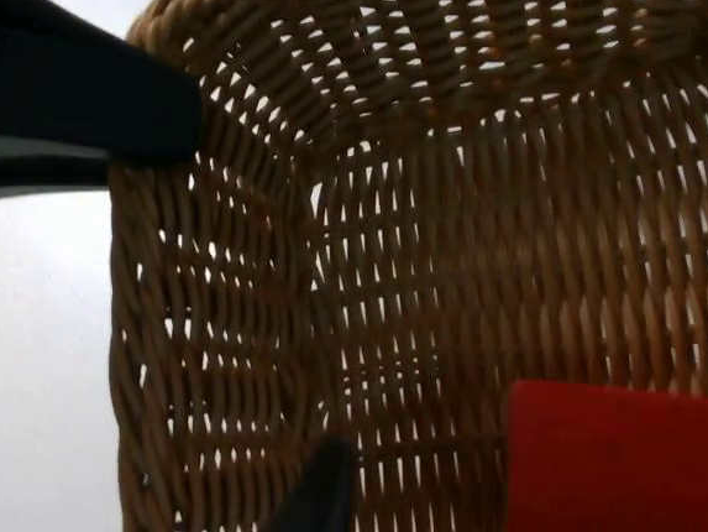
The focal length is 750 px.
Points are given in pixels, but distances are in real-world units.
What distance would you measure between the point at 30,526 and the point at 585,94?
12.48 inches

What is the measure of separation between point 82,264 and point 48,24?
28.1 cm

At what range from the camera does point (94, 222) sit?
1.428ft

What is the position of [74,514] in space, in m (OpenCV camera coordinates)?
(-0.134, 0.119, 0.360)

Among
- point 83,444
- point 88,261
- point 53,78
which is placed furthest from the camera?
point 88,261

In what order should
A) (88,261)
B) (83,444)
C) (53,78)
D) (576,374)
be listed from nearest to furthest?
(53,78)
(576,374)
(83,444)
(88,261)

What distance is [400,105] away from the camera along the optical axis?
23.9cm

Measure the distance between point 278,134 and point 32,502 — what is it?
0.811 feet

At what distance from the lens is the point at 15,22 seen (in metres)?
0.160

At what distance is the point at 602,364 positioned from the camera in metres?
0.215

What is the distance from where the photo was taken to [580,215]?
0.738ft

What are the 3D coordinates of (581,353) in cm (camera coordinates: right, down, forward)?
(6.5, 2.5, 21.7)

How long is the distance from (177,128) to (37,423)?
269 mm

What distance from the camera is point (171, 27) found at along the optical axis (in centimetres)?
17.7

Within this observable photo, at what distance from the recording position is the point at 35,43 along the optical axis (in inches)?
6.35

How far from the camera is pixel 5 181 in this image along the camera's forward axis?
191 millimetres

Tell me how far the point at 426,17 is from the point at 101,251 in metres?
0.279

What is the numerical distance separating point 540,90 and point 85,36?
0.139m

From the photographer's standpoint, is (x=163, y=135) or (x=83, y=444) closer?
(x=163, y=135)

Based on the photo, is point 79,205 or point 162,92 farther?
point 79,205

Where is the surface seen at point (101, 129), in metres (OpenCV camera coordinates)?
(-0.056, -0.030, 0.168)

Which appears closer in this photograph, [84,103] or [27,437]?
[84,103]

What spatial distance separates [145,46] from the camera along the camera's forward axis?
175 mm
